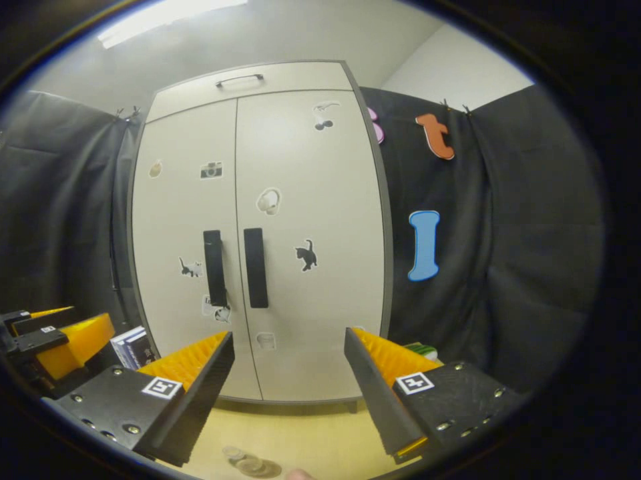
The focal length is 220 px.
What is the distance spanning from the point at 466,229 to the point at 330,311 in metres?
0.769

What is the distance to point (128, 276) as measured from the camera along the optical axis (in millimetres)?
548

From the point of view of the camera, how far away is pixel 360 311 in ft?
1.181

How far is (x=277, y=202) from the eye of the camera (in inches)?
13.53

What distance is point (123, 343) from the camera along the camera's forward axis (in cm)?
31.9

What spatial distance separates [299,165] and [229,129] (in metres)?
0.164

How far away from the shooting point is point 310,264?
0.352 metres

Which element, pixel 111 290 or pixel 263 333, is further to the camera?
pixel 111 290

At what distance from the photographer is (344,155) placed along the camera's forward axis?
350mm

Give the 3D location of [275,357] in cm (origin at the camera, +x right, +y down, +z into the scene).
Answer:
(-7.9, 26.2, 35.4)

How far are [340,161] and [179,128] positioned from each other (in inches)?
13.40

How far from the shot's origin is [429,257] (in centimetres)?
75.8

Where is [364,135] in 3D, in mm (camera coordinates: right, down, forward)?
(90, -223, 351)

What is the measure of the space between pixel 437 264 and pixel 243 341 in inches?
29.62

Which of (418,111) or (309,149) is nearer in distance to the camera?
(309,149)

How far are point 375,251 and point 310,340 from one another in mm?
219

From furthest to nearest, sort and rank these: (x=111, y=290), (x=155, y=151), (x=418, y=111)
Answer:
(x=418, y=111) → (x=111, y=290) → (x=155, y=151)

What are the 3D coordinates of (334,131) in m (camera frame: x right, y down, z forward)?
(0.035, -0.229, 0.348)

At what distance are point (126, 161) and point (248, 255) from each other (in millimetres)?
780

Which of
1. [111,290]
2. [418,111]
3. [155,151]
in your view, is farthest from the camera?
[418,111]

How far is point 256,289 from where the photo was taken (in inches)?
12.28

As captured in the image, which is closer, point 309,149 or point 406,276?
point 309,149

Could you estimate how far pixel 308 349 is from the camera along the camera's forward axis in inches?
14.11
